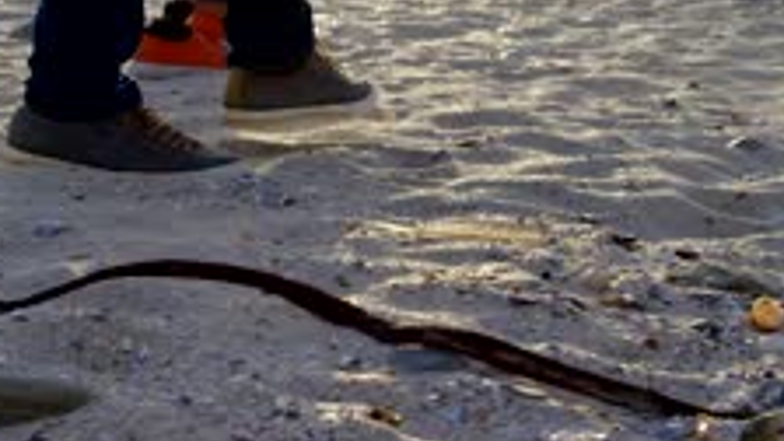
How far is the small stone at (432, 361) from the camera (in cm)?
195.8
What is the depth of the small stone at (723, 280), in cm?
234.0
